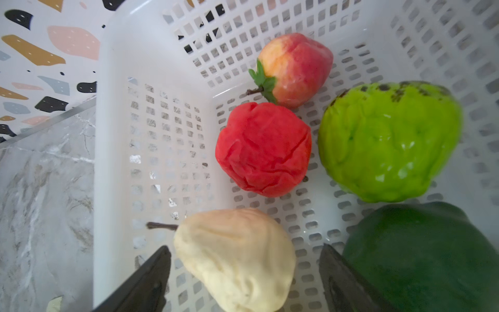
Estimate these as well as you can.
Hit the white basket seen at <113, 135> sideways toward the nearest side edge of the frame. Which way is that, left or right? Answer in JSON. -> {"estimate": "left"}
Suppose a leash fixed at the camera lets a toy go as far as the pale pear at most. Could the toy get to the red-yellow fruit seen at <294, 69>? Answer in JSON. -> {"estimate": "no"}
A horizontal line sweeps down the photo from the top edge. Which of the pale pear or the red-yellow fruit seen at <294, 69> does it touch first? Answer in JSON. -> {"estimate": "the red-yellow fruit"}
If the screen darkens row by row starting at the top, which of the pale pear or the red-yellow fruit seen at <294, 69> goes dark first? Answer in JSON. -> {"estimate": "the red-yellow fruit"}
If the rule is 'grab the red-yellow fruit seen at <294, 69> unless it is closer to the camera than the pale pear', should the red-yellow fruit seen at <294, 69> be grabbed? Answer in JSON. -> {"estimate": "yes"}
